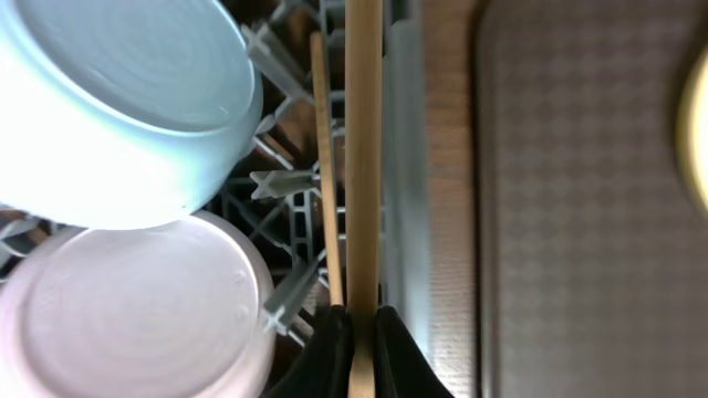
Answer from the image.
Of pixel (62, 291) and pixel (605, 44), the camera is closer to pixel (62, 291).
Of pixel (375, 247) and pixel (392, 71), the camera is closer to pixel (375, 247).
Of pixel (37, 203) and pixel (552, 304), the camera is closer to pixel (37, 203).
From pixel (581, 73) to pixel (605, 44) it is 21 mm.
Measured from the camera, pixel (581, 73) is 212 mm away.
The vector from pixel (552, 304) to pixel (37, 203) has a length of 258 mm.
